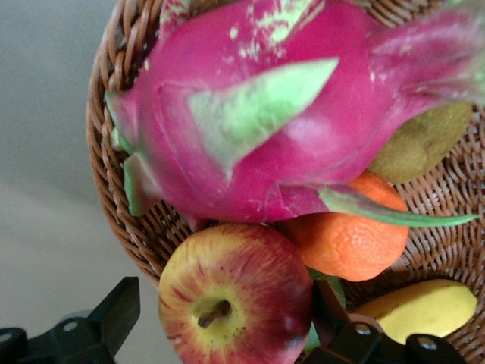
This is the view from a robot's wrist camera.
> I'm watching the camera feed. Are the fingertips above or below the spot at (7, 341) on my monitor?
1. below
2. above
2. above
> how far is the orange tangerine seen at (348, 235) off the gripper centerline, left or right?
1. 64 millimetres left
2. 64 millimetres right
2. 64 millimetres right
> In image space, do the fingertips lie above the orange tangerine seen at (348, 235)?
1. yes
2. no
2. no
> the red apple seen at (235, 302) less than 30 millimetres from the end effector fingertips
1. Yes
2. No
2. No
